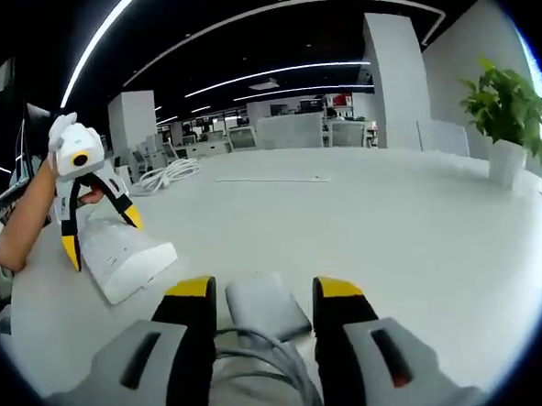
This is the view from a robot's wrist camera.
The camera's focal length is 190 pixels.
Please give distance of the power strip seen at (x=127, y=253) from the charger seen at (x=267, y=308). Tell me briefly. I get 142 mm.
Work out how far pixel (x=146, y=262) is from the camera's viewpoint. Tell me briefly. 145 mm from the camera.
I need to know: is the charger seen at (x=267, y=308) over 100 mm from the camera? no
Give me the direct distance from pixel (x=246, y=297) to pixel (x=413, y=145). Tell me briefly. It comes to 2789 mm.
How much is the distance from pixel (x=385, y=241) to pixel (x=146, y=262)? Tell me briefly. I get 240 mm.
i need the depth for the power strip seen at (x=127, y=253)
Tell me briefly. The camera is 138 mm from the power strip seen at (x=127, y=253).
